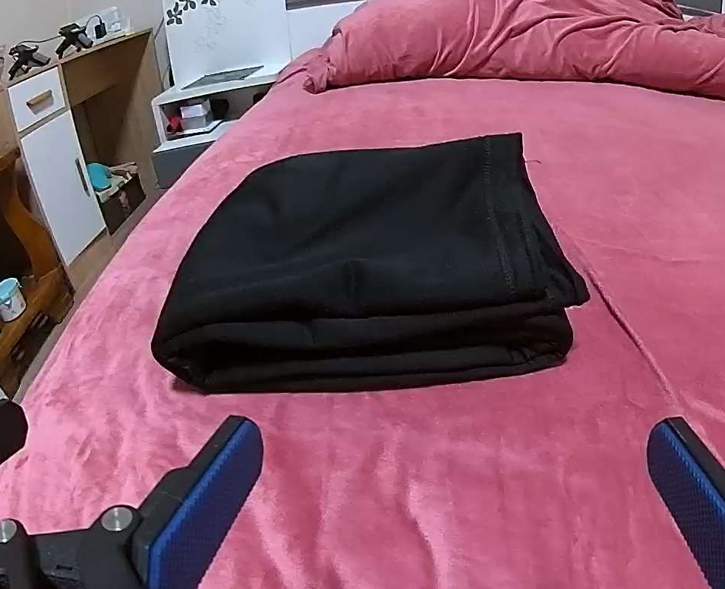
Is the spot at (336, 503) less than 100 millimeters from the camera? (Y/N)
N

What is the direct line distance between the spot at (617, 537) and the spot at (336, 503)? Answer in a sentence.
The distance is about 164 millimeters.

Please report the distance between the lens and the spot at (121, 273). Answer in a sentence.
It's 512 millimeters away.

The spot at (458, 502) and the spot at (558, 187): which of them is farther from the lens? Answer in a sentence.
The spot at (558, 187) is the farther one.

